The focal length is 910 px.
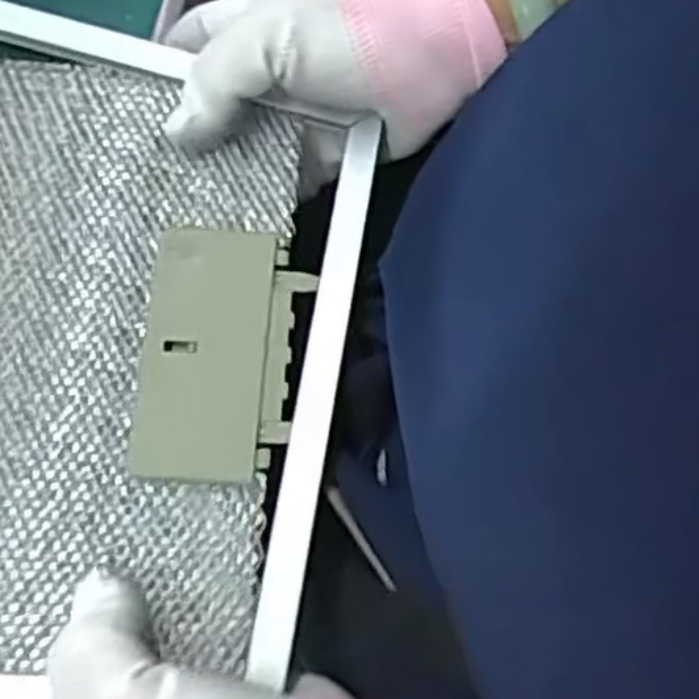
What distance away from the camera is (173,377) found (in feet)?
1.013

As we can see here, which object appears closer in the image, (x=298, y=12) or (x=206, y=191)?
(x=298, y=12)

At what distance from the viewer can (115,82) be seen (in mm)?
330

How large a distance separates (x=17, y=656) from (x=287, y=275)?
0.462ft

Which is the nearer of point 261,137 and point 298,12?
point 298,12

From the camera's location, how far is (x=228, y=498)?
303 millimetres

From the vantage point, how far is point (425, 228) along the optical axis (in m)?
0.285

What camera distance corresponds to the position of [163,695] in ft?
0.808

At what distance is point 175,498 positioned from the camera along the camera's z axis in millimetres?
303

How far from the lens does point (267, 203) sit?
12.86 inches

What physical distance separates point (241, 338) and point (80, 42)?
4.93 inches

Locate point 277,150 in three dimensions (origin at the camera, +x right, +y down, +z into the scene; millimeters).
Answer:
(-26, -74, 329)

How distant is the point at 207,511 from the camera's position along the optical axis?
30.3 centimetres

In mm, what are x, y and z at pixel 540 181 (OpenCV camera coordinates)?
(53, -48, 248)

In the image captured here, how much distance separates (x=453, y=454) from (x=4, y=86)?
21.0 cm

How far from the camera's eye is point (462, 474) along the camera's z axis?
0.263 metres

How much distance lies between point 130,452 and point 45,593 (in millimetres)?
47

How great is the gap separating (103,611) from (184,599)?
0.105 feet

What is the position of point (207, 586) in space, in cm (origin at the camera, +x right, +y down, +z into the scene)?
(-4.3, 7.1, 29.7)

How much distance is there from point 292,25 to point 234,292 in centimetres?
9.2
